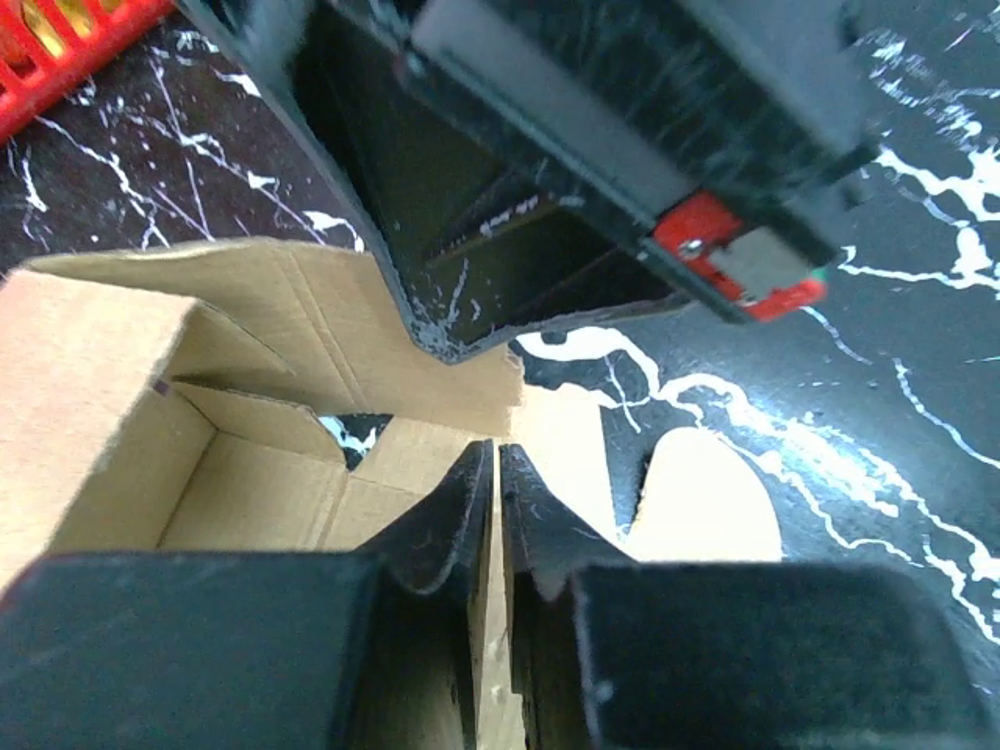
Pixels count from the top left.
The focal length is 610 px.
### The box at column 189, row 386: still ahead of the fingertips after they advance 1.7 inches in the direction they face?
No.

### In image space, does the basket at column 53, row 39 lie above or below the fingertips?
Above.

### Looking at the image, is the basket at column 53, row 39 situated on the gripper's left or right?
Left.

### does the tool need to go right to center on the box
No.

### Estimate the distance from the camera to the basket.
9.4 inches.

